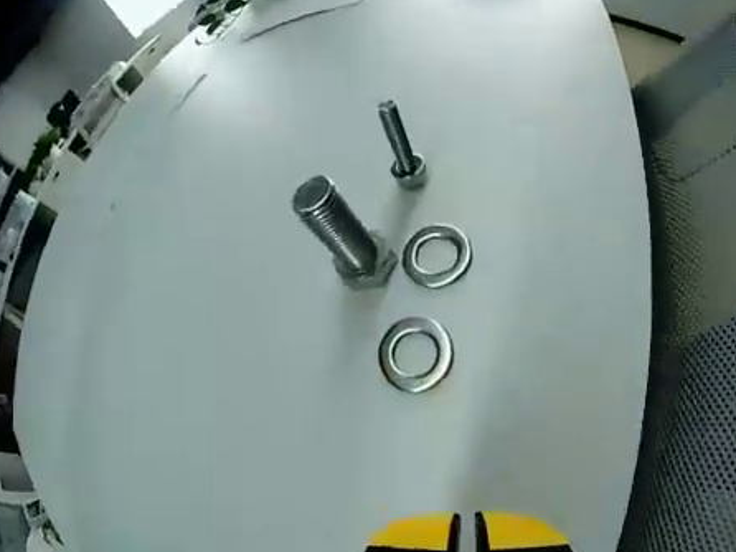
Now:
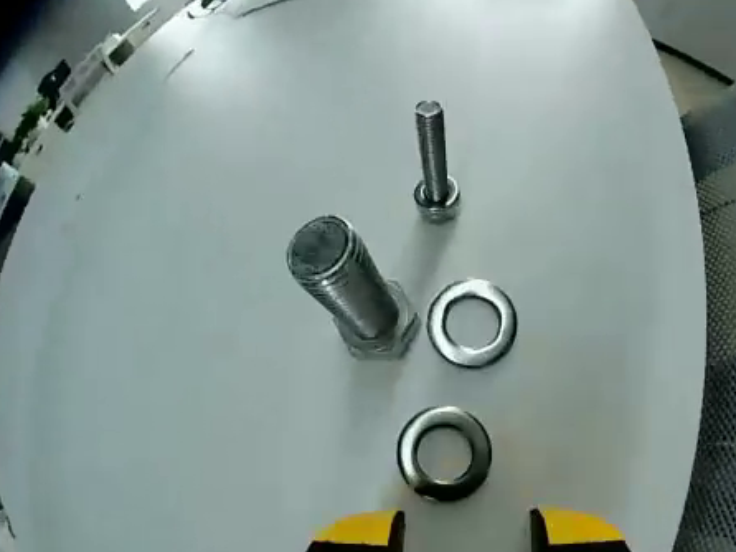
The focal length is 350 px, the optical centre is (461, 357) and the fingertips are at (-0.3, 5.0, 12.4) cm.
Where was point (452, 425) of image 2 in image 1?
[422, 331]
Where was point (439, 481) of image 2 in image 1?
[412, 375]
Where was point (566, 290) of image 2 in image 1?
[517, 226]
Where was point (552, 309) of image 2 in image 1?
[507, 246]
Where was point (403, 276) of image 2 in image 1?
[382, 227]
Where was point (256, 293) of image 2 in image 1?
[264, 257]
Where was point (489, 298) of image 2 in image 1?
[452, 237]
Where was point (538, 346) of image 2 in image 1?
[494, 272]
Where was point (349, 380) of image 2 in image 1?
[340, 305]
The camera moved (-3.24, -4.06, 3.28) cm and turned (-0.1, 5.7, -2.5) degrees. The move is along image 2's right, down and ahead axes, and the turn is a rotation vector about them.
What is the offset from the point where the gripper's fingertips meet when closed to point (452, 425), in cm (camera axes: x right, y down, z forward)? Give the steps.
In image 1: (422, 331)
Lens distortion: small
With the camera's turn undone = (422, 331) rotated by (0.1, -5.7, 2.5) degrees = (387, 327)
Disparity in y = 327 - 425 = -98 px
Pixels from centre = 327 - 357 = -30 px
Depth = (focal length * move down - pixels from centre * move ahead) / disparity = (350 * (-4.06) - (-30) * 3.28) / (-98) = (-1421 - (-98.4)) / (-98) = -1322.6 / (-98) = 13.5 cm
Right of the camera = (x - centre x) * depth / focal length = (452 - 461) * 13.5 / 350 = -0.3 cm
Down from the camera = (y - centre y) * depth / focal length = (425 - 357) * 13.5 / 350 = 2.6 cm
Offset = (right, down, depth) - fingertips = (-0.3, 2.6, 13.5) - (-0.3, 5.0, 12.4) = (0.0, -2.4, 1.1) cm
If I closed now, would that point be between the fingertips? no
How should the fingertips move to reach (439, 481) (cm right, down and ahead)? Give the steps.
In image 1: (412, 375)
Lens distortion: small
With the camera's turn undone = (412, 375) rotated by (0.1, -5.7, 2.5) degrees = (375, 372)
Disparity in y = 372 - 481 = -109 px
Pixels from centre = 372 - 357 = 15 px
Depth = (focal length * move down - pixels from centre * move ahead) / disparity = (350 * (-4.06) - 15 * 3.28) / (-109) = (-1421 - 49.2) / (-109) = -1470.2 / (-109) = 13.5 cm
Right of the camera: about -0.9 cm
Down from the camera: about 5.0 cm
Offset = (right, down, depth) - fingertips = (-0.9, 5.0, 13.5) - (-0.3, 5.0, 12.4) = (-0.6, 0.0, 1.1) cm
If I closed now, would that point be between the fingertips? maybe
